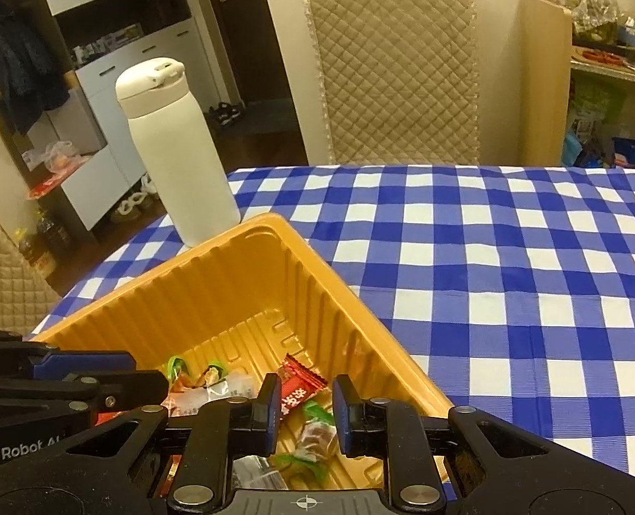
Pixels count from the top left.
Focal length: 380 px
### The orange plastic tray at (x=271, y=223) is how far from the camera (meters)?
0.269

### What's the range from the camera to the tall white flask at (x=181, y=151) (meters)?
0.315

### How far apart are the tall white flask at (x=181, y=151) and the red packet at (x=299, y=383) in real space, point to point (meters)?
0.221

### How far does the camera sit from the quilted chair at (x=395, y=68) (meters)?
0.903

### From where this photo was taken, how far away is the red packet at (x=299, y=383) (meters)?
0.226

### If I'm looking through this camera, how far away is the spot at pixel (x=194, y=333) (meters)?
0.277

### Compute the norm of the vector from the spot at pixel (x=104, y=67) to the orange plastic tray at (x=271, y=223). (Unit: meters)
2.169

